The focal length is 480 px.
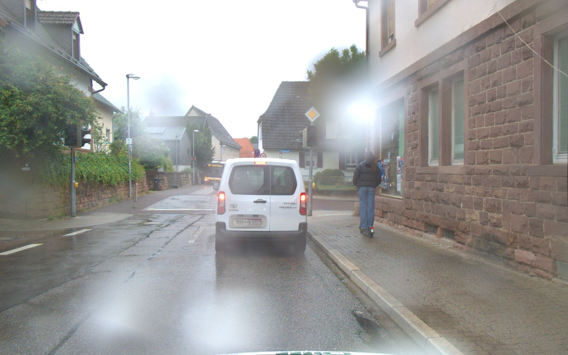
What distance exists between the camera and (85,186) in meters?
18.7

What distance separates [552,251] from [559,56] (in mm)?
2416

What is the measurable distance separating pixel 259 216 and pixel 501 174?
4.13m

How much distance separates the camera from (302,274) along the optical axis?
27.8ft

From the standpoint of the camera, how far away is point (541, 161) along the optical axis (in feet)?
20.9

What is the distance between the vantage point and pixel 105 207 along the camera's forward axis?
20.1 metres

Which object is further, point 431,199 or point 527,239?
point 431,199

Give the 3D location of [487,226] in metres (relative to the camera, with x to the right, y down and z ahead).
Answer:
(3.19, 0.80, 7.68)

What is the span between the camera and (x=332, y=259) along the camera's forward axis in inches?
354

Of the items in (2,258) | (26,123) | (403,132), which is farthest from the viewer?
(2,258)

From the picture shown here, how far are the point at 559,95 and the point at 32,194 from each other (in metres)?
14.8

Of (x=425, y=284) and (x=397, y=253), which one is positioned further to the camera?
(x=397, y=253)

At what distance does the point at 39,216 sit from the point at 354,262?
11668mm

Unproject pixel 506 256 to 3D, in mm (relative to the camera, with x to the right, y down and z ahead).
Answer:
(3257, 1166, 7146)

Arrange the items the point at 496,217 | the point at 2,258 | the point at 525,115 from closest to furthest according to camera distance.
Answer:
1. the point at 525,115
2. the point at 496,217
3. the point at 2,258

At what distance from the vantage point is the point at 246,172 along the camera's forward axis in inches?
346

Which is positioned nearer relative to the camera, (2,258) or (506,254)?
(506,254)

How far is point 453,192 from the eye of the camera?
8921 millimetres

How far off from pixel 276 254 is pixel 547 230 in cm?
448

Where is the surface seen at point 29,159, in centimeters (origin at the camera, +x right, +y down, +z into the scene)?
(-816, -46, 1503)

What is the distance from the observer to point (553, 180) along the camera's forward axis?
6.02 m

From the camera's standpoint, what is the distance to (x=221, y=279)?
8.48 metres

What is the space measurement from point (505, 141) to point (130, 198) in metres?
21.8
